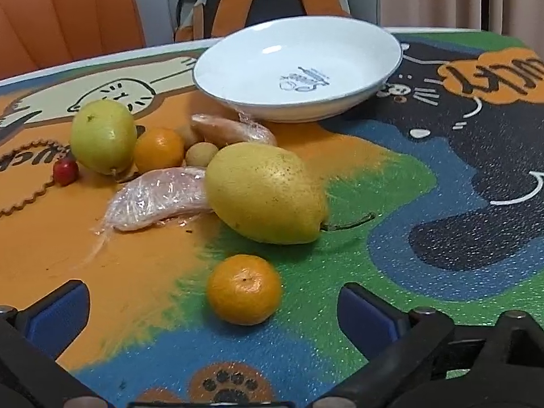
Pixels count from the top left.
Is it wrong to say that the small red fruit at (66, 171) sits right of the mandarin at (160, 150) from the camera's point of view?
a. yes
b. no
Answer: a
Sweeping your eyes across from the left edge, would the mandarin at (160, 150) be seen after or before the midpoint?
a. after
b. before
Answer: b
